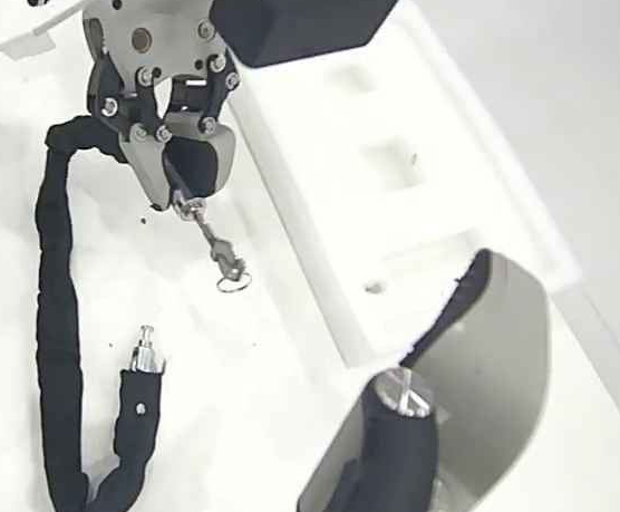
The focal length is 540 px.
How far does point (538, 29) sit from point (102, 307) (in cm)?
159.0

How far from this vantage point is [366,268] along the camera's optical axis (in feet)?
1.464

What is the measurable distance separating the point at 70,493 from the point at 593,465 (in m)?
0.414

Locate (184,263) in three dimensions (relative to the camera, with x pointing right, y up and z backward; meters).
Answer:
(-0.102, -0.007, -0.425)

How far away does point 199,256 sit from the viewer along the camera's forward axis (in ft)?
1.420

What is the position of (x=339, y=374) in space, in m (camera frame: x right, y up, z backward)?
(0.020, -0.093, -0.444)

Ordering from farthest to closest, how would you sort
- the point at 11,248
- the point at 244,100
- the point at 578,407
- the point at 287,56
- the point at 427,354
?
the point at 578,407
the point at 244,100
the point at 11,248
the point at 287,56
the point at 427,354

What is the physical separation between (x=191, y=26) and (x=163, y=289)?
0.702 feet

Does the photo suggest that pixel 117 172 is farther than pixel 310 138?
No

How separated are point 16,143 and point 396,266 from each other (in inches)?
13.06

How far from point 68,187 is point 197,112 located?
0.181 m

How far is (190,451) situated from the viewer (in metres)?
0.381

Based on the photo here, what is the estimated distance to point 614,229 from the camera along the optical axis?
4.769 ft

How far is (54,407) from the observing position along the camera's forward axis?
0.344m

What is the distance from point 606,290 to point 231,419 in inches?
47.24

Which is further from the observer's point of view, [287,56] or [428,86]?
[428,86]

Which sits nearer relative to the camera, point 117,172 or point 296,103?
point 117,172

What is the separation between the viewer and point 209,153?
296 mm

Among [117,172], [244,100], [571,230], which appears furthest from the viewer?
[571,230]

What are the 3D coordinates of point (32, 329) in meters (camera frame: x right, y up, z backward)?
(-0.205, -0.057, -0.362)

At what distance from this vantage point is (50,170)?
1.286ft

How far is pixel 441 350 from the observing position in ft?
0.295

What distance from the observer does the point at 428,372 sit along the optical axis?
0.089 meters
